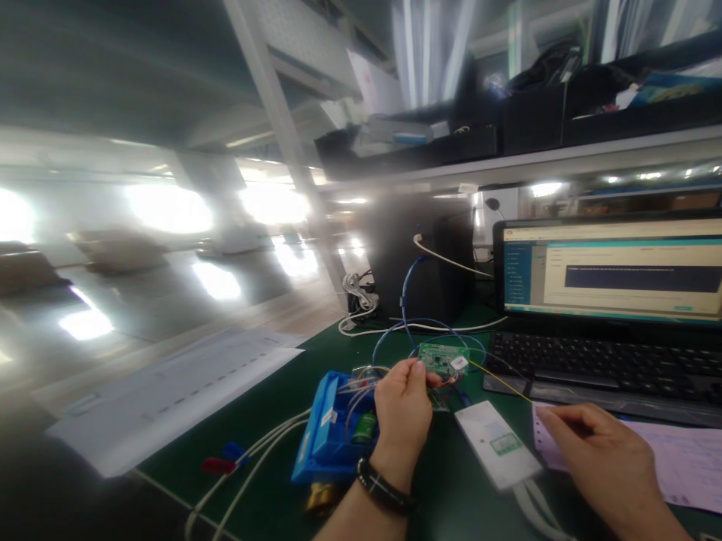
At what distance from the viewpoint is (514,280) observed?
419 millimetres

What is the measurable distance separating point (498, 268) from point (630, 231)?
0.745 ft

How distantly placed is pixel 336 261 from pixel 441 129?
0.43 m

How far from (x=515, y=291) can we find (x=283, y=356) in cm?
56.0

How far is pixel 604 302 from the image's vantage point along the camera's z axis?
329mm

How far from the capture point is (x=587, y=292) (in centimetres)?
34.1

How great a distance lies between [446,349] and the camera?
291 millimetres

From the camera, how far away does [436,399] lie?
0.972 feet

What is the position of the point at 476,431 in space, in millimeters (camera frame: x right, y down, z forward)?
(144, 275, 273)

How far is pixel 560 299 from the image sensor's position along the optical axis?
0.38m

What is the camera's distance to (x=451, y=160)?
37.3 cm

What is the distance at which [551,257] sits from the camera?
36.2 cm

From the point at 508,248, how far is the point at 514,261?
0.04 metres

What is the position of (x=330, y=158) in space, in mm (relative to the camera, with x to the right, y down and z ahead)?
(-51, -285, 494)

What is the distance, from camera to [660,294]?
0.898 feet

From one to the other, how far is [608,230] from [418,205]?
0.34m

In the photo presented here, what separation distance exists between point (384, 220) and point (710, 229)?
53.3 cm

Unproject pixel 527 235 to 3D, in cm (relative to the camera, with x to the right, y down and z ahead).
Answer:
(29.9, -8.7, 37.2)
